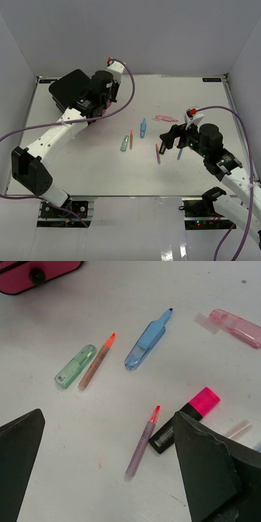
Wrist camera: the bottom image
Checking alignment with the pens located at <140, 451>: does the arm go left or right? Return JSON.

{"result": "right"}

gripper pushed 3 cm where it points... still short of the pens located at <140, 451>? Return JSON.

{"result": true}

